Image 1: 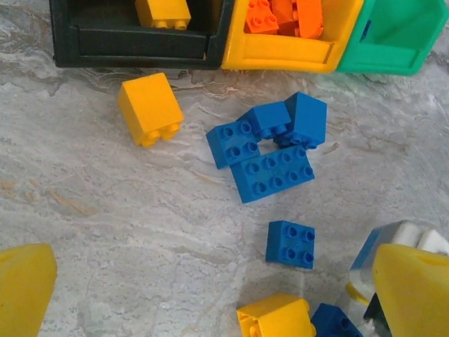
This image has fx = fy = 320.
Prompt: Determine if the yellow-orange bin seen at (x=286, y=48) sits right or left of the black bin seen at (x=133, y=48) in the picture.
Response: right

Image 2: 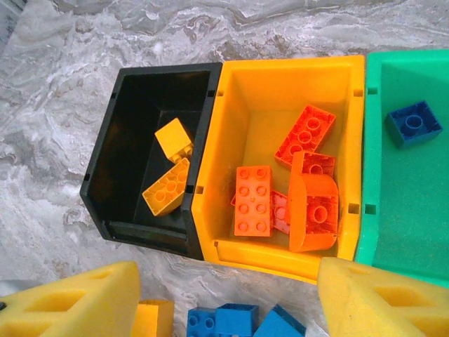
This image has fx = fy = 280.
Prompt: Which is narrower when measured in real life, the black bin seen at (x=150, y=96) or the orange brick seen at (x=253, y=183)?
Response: the orange brick

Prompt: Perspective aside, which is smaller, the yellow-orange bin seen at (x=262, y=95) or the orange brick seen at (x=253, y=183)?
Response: the orange brick

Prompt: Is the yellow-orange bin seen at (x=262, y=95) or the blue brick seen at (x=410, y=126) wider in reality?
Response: the yellow-orange bin

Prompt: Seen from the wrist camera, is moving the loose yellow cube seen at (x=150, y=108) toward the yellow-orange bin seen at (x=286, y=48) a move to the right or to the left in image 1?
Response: right

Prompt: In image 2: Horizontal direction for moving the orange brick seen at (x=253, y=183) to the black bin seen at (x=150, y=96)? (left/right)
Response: left

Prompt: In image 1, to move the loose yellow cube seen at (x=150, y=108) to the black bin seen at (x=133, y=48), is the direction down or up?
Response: up

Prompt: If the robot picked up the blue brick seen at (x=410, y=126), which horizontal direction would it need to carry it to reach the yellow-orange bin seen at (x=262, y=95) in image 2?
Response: left

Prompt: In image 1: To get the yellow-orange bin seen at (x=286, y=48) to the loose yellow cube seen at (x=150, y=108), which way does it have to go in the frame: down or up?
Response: down

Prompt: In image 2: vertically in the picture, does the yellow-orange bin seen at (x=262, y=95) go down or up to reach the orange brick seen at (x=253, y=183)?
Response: down

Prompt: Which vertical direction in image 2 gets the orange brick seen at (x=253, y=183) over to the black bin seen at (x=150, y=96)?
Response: up

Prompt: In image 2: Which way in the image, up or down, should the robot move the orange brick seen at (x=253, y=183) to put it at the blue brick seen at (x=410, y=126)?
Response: up

